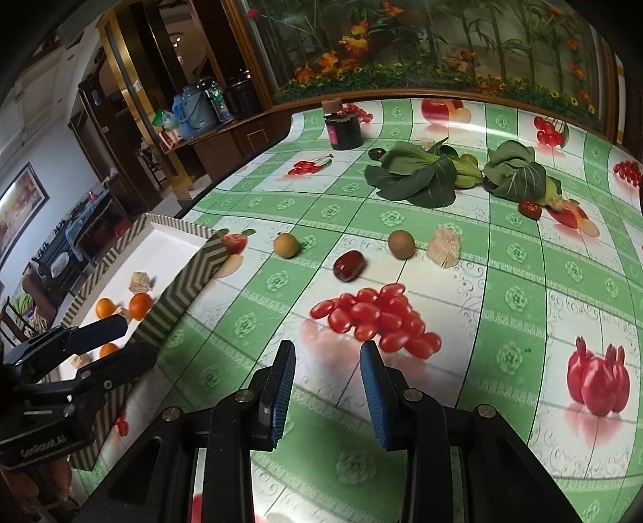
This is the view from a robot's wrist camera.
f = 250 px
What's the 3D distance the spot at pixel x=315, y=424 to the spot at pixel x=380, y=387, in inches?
approx 2.9 inches
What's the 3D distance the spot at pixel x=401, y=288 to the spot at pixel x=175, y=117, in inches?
approx 72.1 inches
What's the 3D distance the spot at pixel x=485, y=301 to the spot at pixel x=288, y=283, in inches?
approx 6.3 inches
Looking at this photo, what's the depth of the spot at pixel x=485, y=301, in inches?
About 6.1 inches from the camera.
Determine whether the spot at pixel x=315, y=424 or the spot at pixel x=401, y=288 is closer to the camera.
The spot at pixel x=315, y=424 is the nearer one.
